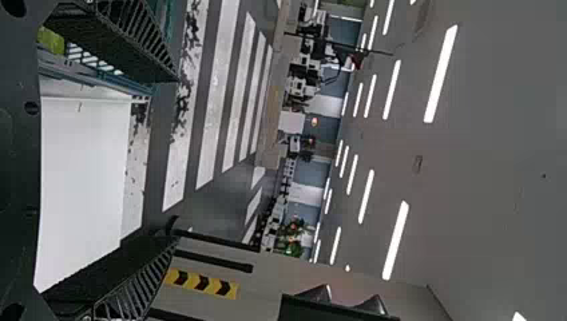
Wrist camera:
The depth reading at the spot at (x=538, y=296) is 176 cm.
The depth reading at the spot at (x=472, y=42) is 320 cm.
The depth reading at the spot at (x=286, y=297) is 173 cm.
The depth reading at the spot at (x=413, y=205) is 387 cm.
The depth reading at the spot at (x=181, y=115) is 256 cm.
